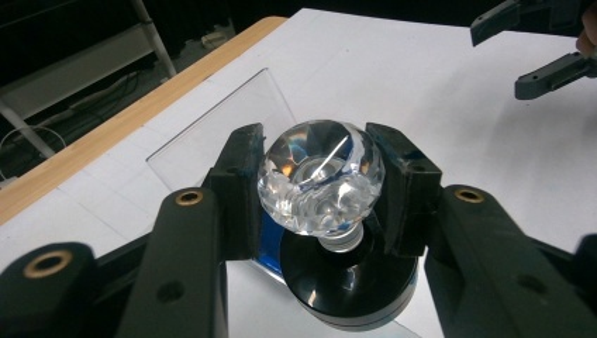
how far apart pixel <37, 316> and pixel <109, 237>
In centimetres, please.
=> 28.2 cm
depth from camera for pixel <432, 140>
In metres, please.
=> 0.322 m
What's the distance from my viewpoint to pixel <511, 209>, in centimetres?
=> 25.5 cm
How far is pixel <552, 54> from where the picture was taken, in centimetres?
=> 40.2 cm
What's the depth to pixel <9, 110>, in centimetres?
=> 125.8 cm
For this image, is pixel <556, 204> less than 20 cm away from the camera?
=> no
